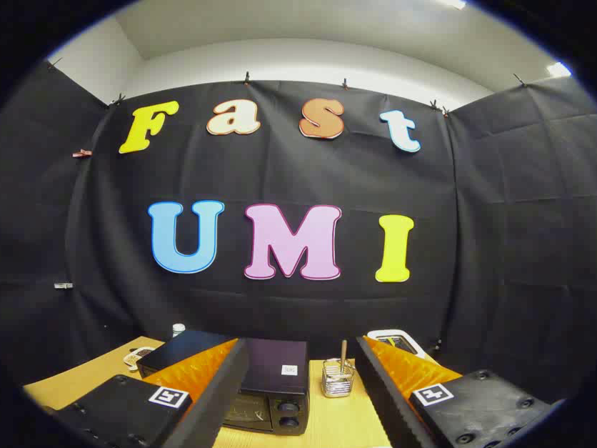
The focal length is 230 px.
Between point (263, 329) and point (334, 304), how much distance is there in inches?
11.66

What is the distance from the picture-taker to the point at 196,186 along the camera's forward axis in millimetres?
876

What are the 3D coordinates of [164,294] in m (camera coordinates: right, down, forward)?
(-0.541, 0.308, 0.788)

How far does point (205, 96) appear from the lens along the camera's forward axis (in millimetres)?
959

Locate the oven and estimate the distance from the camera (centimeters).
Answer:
(274,391), 27.6 centimeters

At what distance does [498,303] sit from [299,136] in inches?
47.23

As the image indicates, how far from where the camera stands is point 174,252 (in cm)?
82.2

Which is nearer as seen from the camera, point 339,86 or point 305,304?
point 305,304

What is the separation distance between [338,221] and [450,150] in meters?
0.829

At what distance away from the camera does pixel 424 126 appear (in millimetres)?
1033

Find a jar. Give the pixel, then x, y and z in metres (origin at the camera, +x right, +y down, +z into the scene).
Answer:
(338, 379), at (0.101, 0.457, 0.473)

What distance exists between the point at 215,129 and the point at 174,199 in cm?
39.8

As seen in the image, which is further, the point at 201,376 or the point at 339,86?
the point at 339,86

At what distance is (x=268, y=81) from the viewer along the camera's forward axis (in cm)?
99.7

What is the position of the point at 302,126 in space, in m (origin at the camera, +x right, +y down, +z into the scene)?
(0.015, -0.498, 0.961)

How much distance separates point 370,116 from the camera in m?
1.006

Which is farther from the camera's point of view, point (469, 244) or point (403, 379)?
point (469, 244)

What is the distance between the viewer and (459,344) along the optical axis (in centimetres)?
75.1

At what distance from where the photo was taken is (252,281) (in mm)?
829
